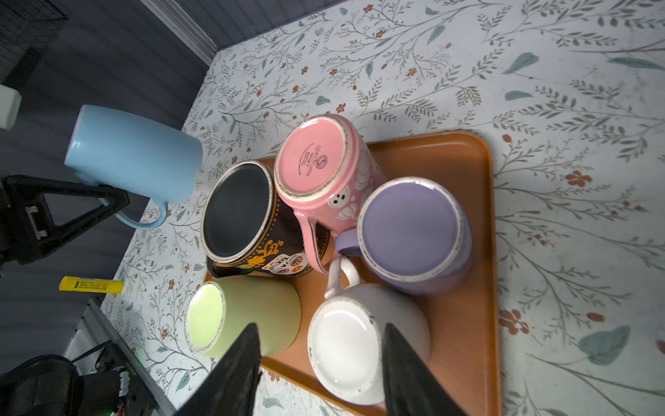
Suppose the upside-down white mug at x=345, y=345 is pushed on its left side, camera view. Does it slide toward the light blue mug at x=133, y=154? no
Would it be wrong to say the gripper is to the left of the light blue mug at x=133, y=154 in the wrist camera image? yes
